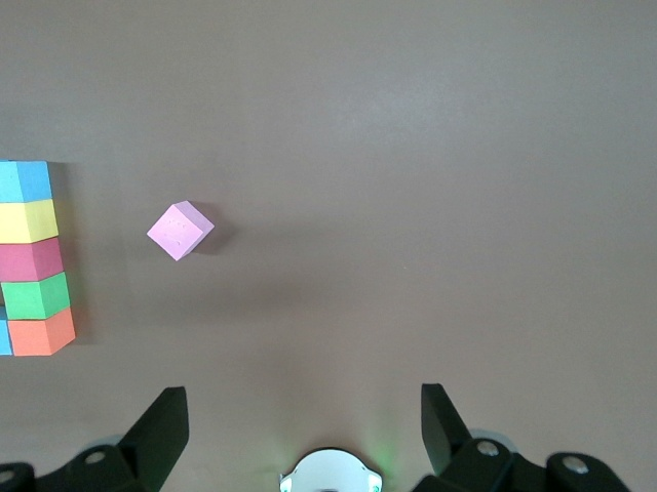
Prompt: Which side of the yellow block located at [26, 222] needs a block so the pink cube located at [183, 226] can't slide sideways into it, left or right, from the camera's view?
Response: right

Prompt: Which side of the photo is the pink cube located at [183, 226] on, right or left?
Response: left

Prompt: To get the blue block located at [24, 178] out of the picture by the longest sideways route, do I slide it right or left?
Response: right

